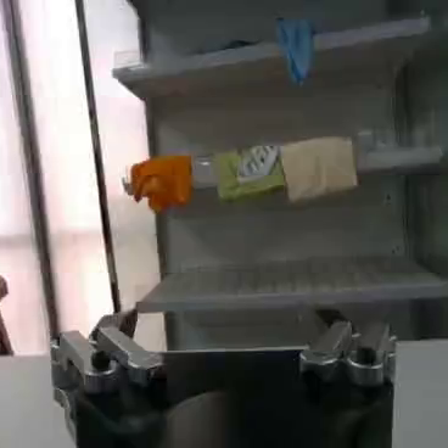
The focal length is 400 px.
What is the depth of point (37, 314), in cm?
206.9
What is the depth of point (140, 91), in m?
1.39
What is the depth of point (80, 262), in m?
1.97
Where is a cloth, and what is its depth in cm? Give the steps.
Position in the image: (318, 158)
Edges: (284, 174), (354, 160)
Span in pixels = sqrt((354 - 284)^2 + (174 - 160)^2) = 71 px
Actual span: about 19.1 cm
Depth = focal length * actual span / span in pixels = 400 * 19.1 / 71 = 107.6 cm
